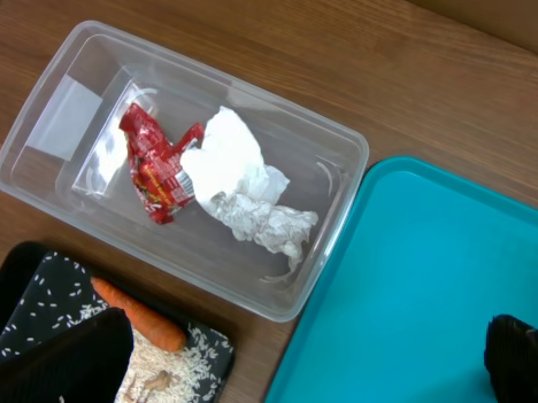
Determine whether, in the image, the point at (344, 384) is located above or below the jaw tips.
The point at (344, 384) appears below the jaw tips in the image.
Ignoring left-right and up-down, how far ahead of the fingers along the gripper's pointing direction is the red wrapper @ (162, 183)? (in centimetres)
I'd say 30.3 centimetres.
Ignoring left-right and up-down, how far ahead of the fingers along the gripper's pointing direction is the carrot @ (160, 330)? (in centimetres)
I'd say 22.4 centimetres.
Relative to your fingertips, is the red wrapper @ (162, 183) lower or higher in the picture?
In the picture, the red wrapper @ (162, 183) appears higher than the fingertips.
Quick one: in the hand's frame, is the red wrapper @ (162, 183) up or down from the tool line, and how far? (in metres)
Shift 0.093 metres down.
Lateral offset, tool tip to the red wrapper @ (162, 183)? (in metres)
Looks like 0.163 metres left.
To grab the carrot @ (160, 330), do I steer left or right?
I'd say left.
